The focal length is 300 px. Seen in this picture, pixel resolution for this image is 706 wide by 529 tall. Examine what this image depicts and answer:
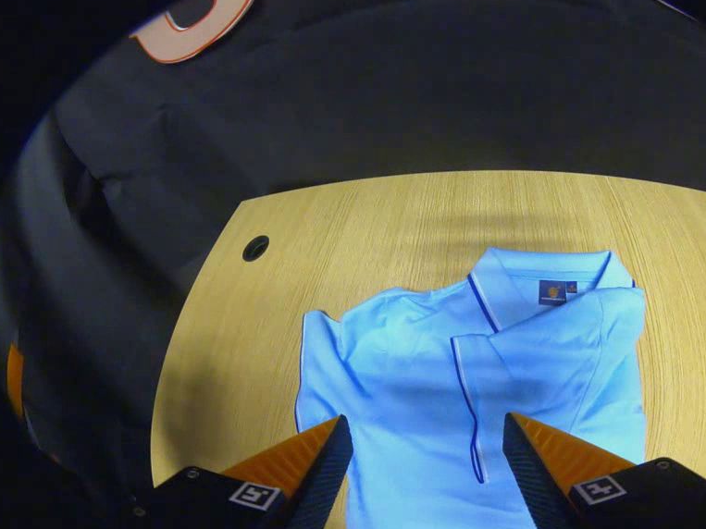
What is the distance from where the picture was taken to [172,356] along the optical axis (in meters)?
0.418

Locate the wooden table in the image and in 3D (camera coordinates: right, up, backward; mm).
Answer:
(399,215), at (60, 76, -393)

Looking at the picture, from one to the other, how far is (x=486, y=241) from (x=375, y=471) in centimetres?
29.8

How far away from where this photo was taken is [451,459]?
187 mm

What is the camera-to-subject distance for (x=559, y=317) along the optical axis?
211mm

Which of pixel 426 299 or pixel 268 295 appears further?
pixel 268 295

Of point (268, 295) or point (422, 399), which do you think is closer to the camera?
point (422, 399)

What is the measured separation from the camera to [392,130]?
341mm

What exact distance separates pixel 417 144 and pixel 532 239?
20.1 centimetres

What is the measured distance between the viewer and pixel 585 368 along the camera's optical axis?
7.04 inches

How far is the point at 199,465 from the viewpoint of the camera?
278mm

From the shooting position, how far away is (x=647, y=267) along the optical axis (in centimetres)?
20.2

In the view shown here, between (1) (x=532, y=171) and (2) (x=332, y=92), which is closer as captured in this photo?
(2) (x=332, y=92)

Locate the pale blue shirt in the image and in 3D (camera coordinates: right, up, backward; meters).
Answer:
(417, 473), at (0.044, -0.201, -0.189)

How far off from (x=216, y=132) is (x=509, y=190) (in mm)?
438

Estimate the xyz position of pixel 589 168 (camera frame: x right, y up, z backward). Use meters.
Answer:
(0.307, 0.164, -0.290)

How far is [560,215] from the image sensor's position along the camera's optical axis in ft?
0.957

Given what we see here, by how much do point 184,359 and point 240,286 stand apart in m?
0.165

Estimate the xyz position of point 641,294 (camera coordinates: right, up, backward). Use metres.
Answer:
(0.271, -0.024, -0.181)
